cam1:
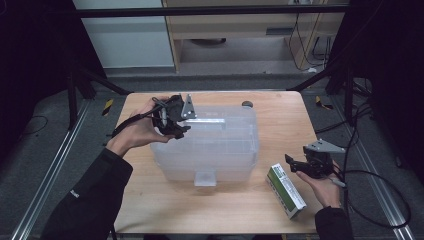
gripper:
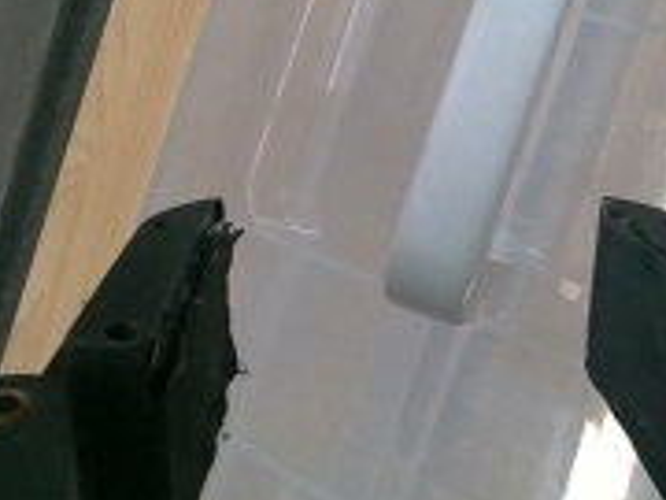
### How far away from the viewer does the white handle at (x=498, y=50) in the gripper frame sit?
Its depth is about 11.0 centimetres.

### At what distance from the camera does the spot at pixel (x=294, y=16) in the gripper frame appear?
The depth is 41.0 centimetres.

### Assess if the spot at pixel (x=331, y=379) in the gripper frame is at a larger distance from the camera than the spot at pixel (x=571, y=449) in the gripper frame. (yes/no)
yes

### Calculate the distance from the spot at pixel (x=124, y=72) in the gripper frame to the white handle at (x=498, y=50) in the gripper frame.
roughly 39.5 centimetres

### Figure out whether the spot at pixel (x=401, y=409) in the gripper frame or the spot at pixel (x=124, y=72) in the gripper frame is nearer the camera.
Looks like the spot at pixel (x=401, y=409) in the gripper frame.

